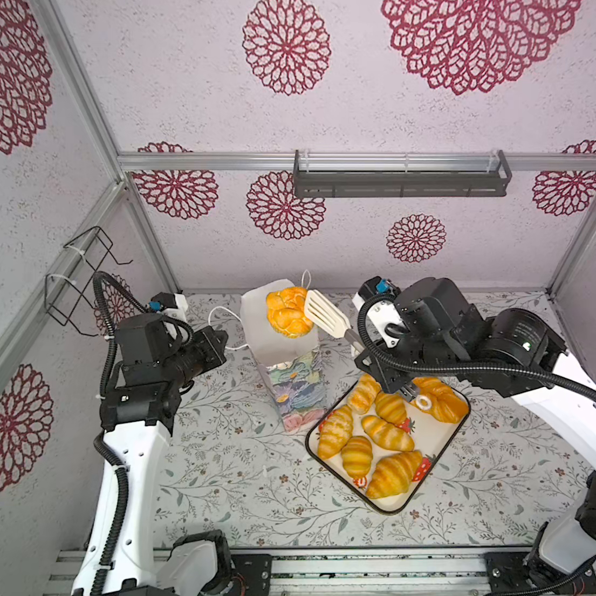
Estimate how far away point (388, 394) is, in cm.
52.6
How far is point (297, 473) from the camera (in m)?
0.886
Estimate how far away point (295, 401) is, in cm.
85.8
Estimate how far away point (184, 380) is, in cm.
62.0
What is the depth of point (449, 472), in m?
0.888
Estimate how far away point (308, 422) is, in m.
0.956
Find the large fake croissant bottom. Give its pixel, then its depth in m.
(392, 475), 0.830 m
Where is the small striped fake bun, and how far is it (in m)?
(357, 450), 0.873 m
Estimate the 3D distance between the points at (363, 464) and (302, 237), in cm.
63.7
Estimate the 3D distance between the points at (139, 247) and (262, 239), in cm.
33.3
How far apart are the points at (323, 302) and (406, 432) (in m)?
0.454
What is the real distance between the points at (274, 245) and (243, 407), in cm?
46.8
